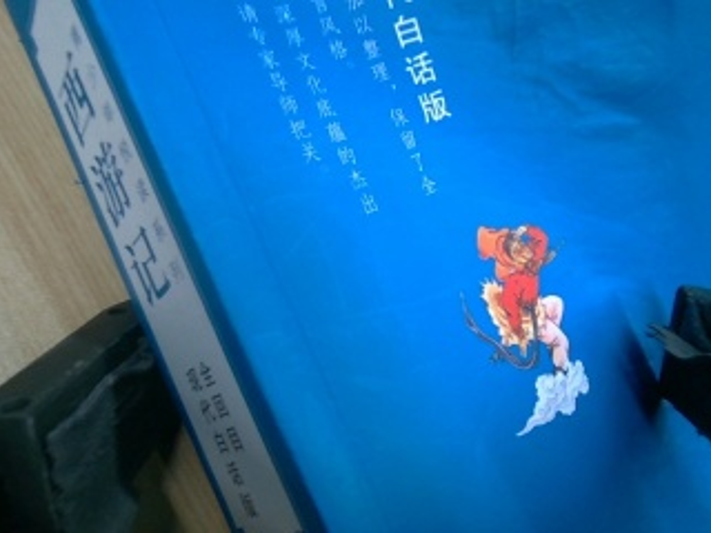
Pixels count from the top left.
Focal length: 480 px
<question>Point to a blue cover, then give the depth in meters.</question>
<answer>(409, 167), 0.070 m</answer>
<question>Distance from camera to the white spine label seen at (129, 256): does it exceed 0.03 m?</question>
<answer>Yes</answer>
